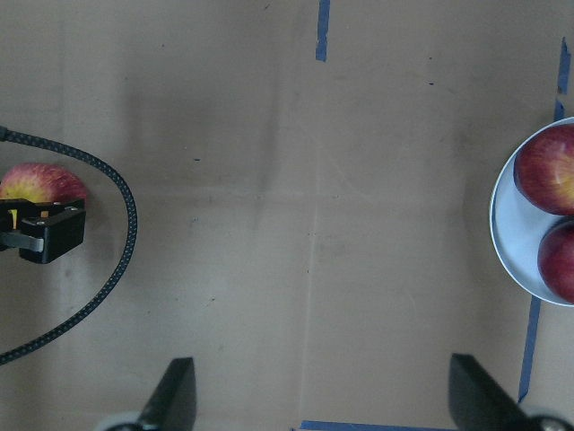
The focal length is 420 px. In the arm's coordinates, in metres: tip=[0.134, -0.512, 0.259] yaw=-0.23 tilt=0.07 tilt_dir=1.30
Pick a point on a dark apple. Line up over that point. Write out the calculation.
Dark apple: pixel (544, 159)
Going straight down, the gripper lands at: (302, 266)
Offset right in the image ~ 0.199 m
Offset up in the image ~ 0.094 m
Image right, in the arm's axes = (cos(yaw), sin(yaw)) = (cos(-0.23), sin(-0.23)) = (0.974, -0.228)
Image up, in the arm's axes = (-sin(yaw), cos(yaw)) = (0.228, 0.974)
Move = offset right * image right + offset up * image up = 0.199 * (0.974, -0.228) + 0.094 * (0.228, 0.974) = (0.215, 0.046) m
Target = tip + move = (0.134, -0.512) + (0.215, 0.046) = (0.349, -0.466) m
Distance to move = sqrt(0.215**2 + 0.046**2) = 0.220 m
Already lined up (within 0.02 m)? 0.220 >= 0.02, so no
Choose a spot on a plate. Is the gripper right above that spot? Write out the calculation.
Plate: pixel (518, 224)
Going straight down, the gripper lands at: (302, 266)
Offset right in the image ~ 0.208 m
Offset up in the image ~ 0.036 m
Image right, in the arm's axes = (cos(yaw), sin(yaw)) = (cos(-0.23), sin(-0.23)) = (0.974, -0.228)
Image up, in the arm's axes = (-sin(yaw), cos(yaw)) = (0.228, 0.974)
Move = offset right * image right + offset up * image up = 0.208 * (0.974, -0.228) + 0.036 * (0.228, 0.974) = (0.211, -0.012) m
Target = tip + move = (0.134, -0.512) + (0.211, -0.012) = (0.345, -0.524) m
Distance to move = sqrt(0.211**2 + (-0.012)**2) = 0.211 m
Lined up (within 0.02 m)? 0.211 >= 0.02, so no
